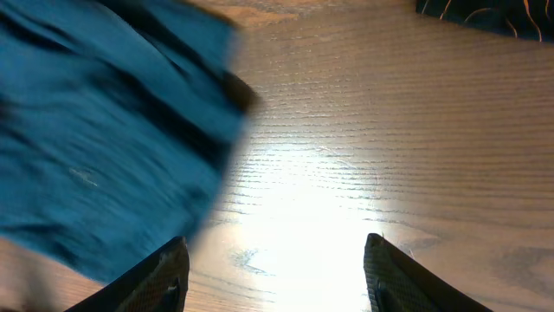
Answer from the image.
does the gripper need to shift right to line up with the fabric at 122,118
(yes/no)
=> no
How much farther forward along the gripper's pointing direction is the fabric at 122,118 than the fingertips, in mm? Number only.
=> 195
